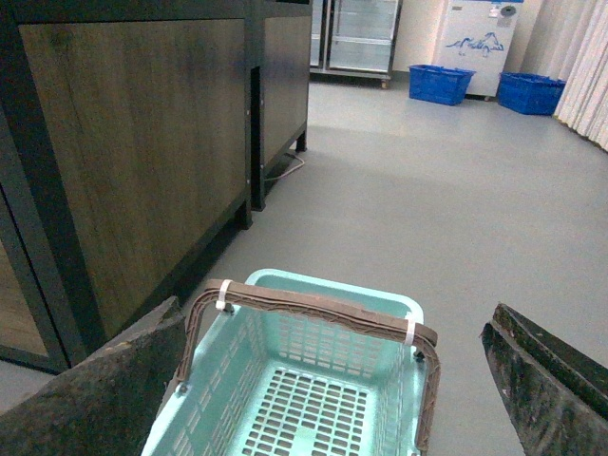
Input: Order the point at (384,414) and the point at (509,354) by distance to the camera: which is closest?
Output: The point at (509,354)
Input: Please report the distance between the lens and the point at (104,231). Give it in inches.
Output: 20.3 inches
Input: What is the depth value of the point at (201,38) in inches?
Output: 27.6 inches
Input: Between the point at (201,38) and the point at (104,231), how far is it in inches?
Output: 16.3 inches
